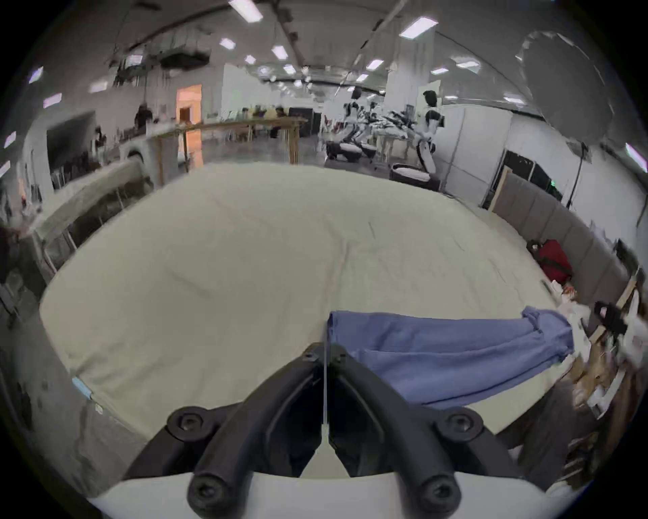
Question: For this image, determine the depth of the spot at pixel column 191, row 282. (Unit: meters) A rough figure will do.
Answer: I'd say 0.25 meters.

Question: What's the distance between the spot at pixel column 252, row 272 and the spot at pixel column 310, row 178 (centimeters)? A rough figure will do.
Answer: About 48 centimeters, straight-line.

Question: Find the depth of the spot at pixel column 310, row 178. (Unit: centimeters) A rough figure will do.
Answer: Roughly 65 centimeters.

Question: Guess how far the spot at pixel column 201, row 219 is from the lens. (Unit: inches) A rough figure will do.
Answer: Roughly 15 inches from the viewpoint.

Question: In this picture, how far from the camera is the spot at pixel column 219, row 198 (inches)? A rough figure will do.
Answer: About 18 inches from the camera.

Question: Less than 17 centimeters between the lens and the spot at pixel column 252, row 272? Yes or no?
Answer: no

